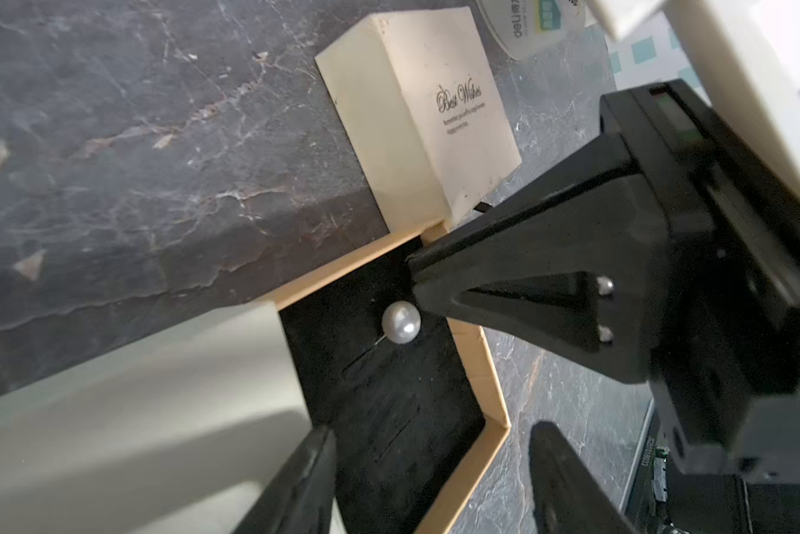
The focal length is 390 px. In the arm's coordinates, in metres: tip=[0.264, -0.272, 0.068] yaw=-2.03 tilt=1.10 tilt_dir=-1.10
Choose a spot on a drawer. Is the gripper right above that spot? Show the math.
Drawer: at (398, 402)
Where the gripper would land: (338, 434)
Error right in the picture ≈ 0.026 m
Error up in the picture ≈ 0.007 m
Picture right, in the arm's axes = (cos(yaw), sin(yaw)) = (cos(-2.03), sin(-2.03)) = (-0.443, -0.896)
Picture up, in the arm's axes = (-sin(yaw), cos(yaw)) = (0.896, -0.443)
Move = error right * picture right + error up * picture up = 0.026 * (-0.443, -0.896) + 0.007 * (0.896, -0.443) = (-0.005, -0.026) m
Target = tip + move = (0.264, -0.272) + (-0.005, -0.026) = (0.259, -0.298) m
Length of the move = sqrt((-0.005)^2 + (-0.026)^2) = 0.026 m
Lined up (within 0.02 m)? 0.026 >= 0.02, so no
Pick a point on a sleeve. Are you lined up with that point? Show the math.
Sleeve: at (104, 422)
Where the gripper would land: (338, 434)
Error right in the picture ≈ -0.060 m
Error up in the picture ≈ 0.009 m
Picture right, in the arm's axes = (cos(yaw), sin(yaw)) = (cos(-2.03), sin(-2.03)) = (-0.443, -0.896)
Picture up, in the arm's axes = (-sin(yaw), cos(yaw)) = (0.896, -0.443)
Move = error right * picture right + error up * picture up = -0.060 * (-0.443, -0.896) + 0.009 * (0.896, -0.443) = (0.035, 0.050) m
Target = tip + move = (0.264, -0.272) + (0.035, 0.050) = (0.299, -0.222) m
Length of the move = sqrt(0.035^2 + 0.050^2) = 0.061 m
Lined up (within 0.02 m)? 0.061 >= 0.02, so no
